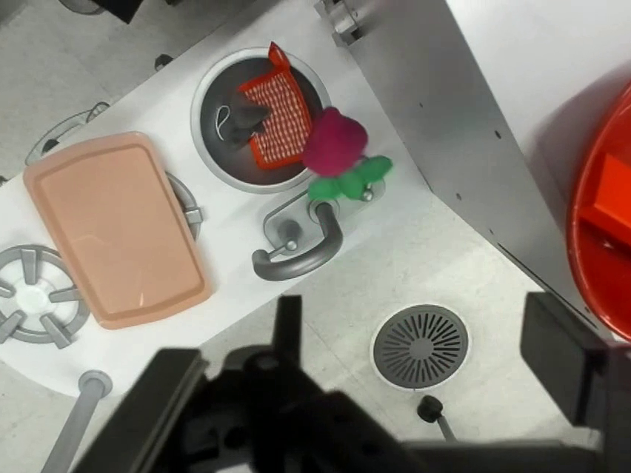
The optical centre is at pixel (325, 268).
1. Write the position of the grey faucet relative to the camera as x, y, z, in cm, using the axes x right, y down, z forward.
(-1.4, -0.7, 53.3)
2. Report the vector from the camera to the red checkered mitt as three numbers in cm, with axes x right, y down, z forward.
(-5.0, -17.4, 64.2)
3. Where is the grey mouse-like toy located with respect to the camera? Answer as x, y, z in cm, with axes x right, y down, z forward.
(-9.6, -17.5, 64.5)
